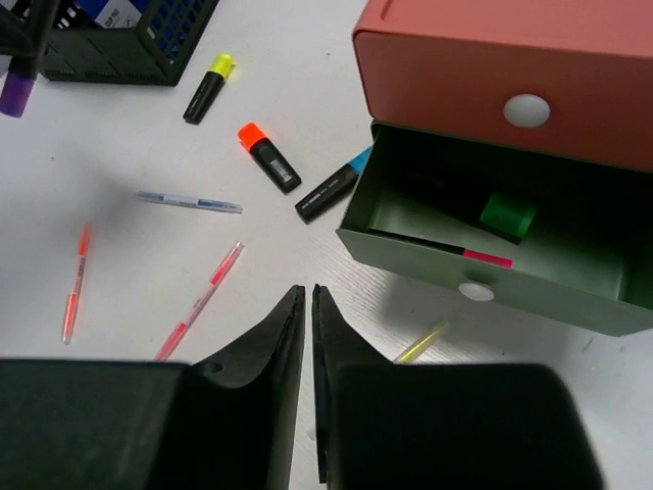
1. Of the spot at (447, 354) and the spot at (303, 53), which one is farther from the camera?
the spot at (303, 53)
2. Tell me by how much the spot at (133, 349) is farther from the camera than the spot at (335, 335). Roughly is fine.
32 cm
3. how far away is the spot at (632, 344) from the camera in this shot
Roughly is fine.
31 cm
